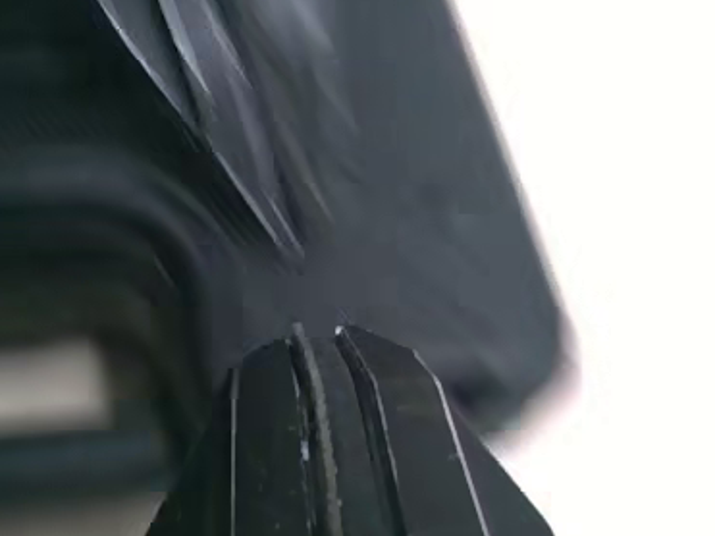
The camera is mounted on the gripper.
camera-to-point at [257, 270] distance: 112 millimetres.
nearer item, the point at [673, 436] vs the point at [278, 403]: The point at [278, 403].
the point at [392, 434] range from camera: 69 millimetres.
